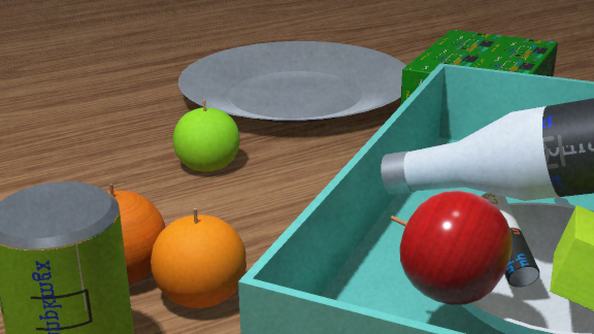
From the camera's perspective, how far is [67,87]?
94.9 centimetres

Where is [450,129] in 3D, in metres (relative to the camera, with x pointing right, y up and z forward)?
(0.145, 0.036, 0.791)

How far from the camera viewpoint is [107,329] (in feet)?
1.504

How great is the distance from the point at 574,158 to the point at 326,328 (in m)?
0.196

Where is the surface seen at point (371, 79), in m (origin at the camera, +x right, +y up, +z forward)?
(0.084, 0.098, 0.930)

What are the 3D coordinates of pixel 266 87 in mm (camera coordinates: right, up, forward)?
(-35, 90, 929)

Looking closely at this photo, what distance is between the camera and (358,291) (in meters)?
0.565

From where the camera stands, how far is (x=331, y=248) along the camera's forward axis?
1.849 ft

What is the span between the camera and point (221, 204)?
2.248 ft

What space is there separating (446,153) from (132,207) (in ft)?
0.714

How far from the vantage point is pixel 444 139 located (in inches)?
31.26

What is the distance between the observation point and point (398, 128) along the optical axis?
26.12 inches

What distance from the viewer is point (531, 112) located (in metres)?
0.540

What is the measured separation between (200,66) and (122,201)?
0.410 metres

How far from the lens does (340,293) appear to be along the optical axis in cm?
56.3
